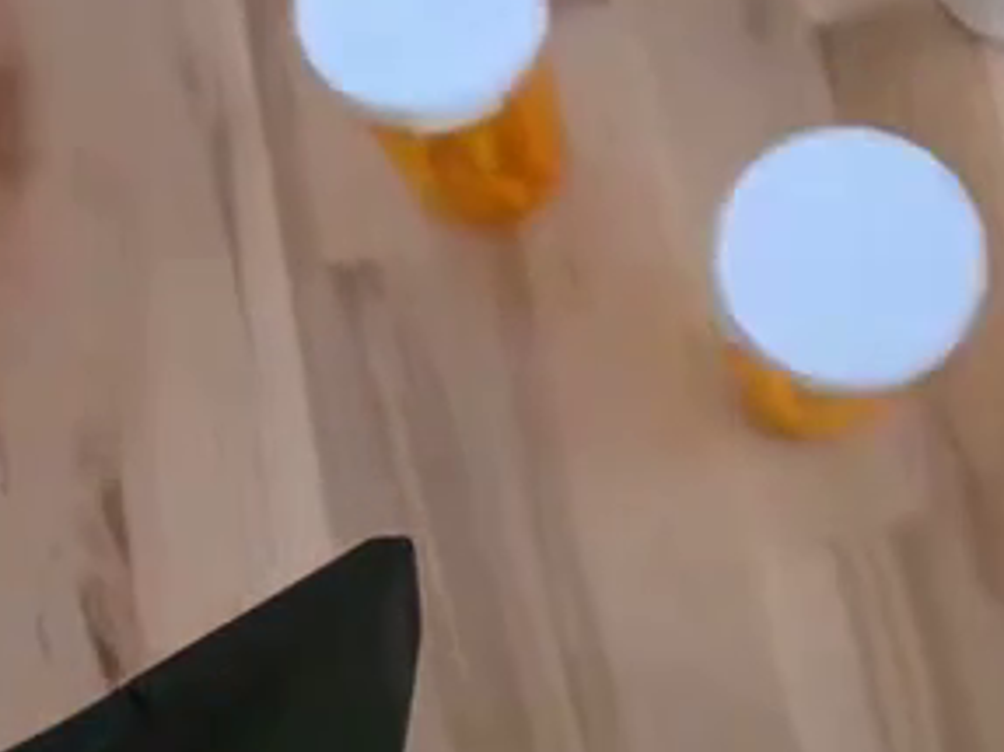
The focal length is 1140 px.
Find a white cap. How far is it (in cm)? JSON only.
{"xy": [851, 243], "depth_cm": 18.4}
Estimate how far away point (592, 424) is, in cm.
24.7
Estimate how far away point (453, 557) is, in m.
0.24
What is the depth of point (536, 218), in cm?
25.9
